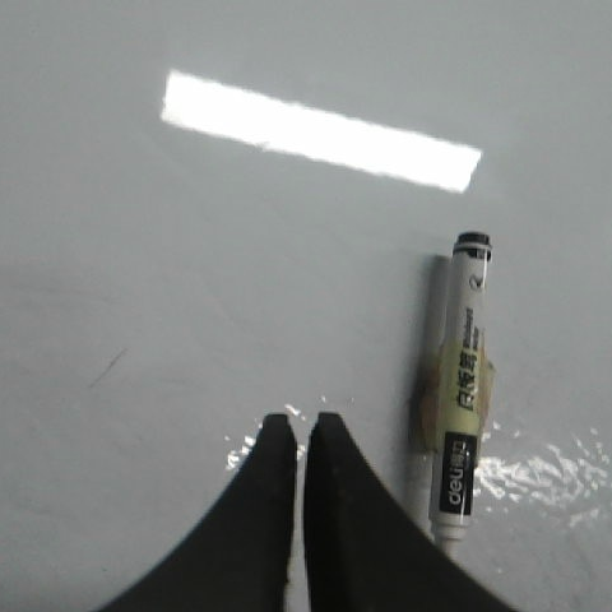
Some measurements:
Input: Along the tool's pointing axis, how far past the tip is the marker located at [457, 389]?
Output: ~112 mm
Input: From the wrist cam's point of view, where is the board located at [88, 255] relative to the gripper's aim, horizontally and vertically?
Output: 71 mm to the left, then 5 mm up
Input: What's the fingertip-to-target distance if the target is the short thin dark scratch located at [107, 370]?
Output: ~114 mm
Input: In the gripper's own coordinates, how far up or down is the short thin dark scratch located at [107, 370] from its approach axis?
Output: 30 mm down
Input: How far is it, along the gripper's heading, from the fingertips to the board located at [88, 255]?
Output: ~106 mm
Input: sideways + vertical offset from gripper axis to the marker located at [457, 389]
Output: 60 mm to the right, then 51 mm down
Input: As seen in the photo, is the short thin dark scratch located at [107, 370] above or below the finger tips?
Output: above
